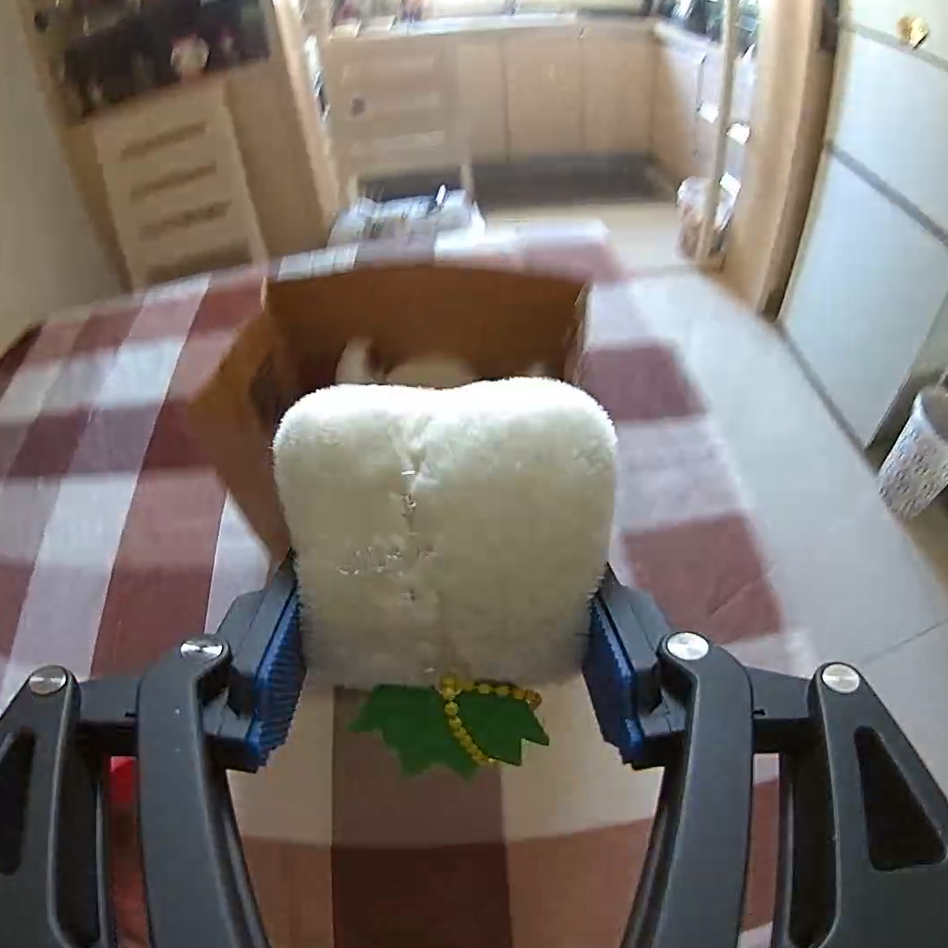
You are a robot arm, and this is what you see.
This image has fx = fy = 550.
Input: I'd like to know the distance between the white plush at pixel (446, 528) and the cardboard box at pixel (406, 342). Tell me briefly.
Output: It's about 32.1 centimetres.
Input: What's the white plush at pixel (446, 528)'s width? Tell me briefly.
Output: Just about 5.9 centimetres.
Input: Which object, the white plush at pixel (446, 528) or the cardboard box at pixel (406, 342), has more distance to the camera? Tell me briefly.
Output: Looks like the cardboard box.
